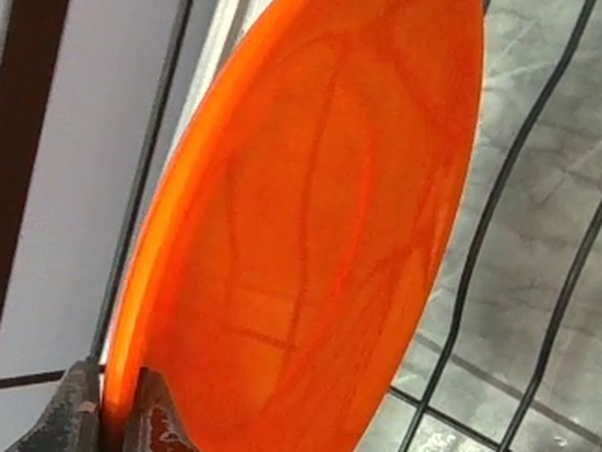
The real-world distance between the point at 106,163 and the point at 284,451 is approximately 7.8 in.
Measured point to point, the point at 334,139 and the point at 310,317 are 1.7 in apart.
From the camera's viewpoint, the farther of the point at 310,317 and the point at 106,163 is the point at 106,163.
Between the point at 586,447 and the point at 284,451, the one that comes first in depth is the point at 284,451.
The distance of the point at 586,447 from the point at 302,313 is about 4.6 in.
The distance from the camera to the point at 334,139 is 6.8 in.
